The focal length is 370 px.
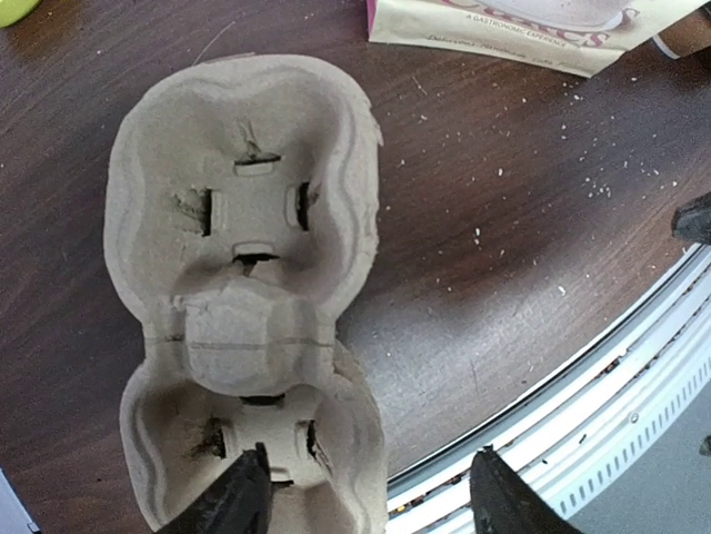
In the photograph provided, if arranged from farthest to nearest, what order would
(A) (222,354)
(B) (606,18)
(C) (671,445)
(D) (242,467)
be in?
(C) (671,445)
(B) (606,18)
(A) (222,354)
(D) (242,467)

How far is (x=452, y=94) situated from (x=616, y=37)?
13.8 centimetres

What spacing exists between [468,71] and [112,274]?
0.276 meters

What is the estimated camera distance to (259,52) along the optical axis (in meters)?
0.238

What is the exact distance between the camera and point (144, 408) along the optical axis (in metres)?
0.122

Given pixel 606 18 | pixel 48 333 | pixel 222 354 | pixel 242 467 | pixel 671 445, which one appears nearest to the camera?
pixel 242 467

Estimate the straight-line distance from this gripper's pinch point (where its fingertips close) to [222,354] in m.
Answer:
0.061

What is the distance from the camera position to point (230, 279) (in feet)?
0.416

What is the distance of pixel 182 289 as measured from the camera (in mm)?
135

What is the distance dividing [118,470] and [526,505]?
289mm

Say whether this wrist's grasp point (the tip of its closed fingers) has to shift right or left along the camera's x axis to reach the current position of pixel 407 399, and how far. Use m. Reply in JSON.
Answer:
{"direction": "right", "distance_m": 0.027}

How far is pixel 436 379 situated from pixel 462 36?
25.1 centimetres

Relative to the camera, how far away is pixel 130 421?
0.389 ft

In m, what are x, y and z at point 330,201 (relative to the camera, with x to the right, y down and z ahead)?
(-0.012, -0.025, 0.124)

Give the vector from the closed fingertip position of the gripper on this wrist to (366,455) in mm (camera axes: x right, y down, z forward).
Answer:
(-1, 10, 28)

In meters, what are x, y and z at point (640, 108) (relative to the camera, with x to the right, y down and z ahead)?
(0.279, -0.171, 0.283)

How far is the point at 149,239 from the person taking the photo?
0.129 metres

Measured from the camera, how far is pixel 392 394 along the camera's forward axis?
244 millimetres

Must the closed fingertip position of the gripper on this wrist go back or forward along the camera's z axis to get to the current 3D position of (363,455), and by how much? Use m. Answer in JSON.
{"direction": "forward", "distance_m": 0.028}

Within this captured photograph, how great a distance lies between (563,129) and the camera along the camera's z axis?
26.8cm

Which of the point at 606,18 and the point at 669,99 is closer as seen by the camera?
the point at 606,18

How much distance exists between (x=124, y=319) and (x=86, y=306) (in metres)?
0.036

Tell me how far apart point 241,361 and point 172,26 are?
0.283 metres

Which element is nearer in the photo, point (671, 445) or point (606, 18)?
point (606, 18)

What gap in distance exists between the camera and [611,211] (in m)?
0.272

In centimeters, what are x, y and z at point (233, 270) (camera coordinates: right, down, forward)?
(-5.5, -0.3, 14.9)

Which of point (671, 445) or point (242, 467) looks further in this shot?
point (671, 445)
